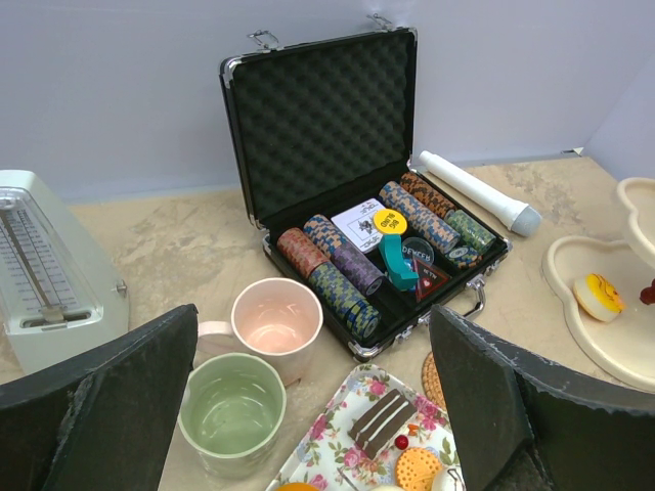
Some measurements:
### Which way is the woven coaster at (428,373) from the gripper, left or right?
right

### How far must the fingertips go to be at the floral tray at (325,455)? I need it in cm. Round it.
30

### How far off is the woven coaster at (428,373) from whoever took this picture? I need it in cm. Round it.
46

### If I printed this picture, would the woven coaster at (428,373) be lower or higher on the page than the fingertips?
lower

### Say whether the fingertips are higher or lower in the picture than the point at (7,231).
lower

